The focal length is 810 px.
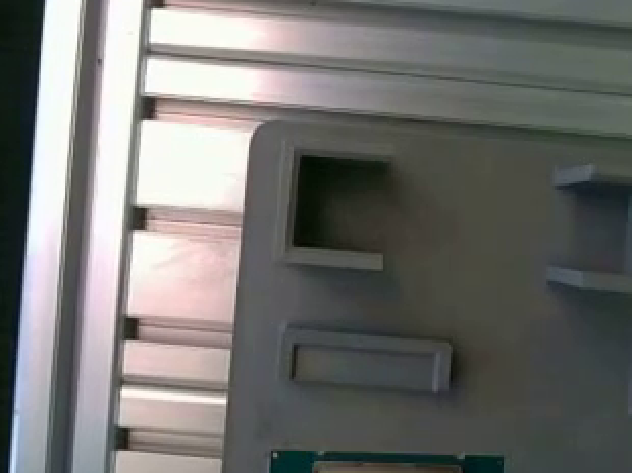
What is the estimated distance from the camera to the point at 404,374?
0.903 ft

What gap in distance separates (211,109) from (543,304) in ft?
0.449

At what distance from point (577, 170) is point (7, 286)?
0.966 metres

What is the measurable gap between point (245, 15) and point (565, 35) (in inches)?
4.52

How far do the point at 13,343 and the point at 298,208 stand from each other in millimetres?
929

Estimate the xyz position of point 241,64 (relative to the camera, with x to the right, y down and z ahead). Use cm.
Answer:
(-2.6, -6.2, 28.9)

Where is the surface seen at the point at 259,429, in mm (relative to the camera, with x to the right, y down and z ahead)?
(-19, 67, 284)

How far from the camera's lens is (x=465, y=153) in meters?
0.283

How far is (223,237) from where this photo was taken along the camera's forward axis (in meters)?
0.290

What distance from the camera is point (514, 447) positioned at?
0.285 metres

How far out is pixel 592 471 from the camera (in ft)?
0.936

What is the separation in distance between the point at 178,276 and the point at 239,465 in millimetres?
70

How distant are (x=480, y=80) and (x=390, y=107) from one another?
34mm

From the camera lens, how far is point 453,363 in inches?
11.17

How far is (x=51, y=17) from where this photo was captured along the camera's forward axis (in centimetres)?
28.6

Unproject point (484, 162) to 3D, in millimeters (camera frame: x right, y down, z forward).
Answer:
(59, -26, 282)

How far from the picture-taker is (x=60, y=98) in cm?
28.7

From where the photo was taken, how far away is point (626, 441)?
285mm
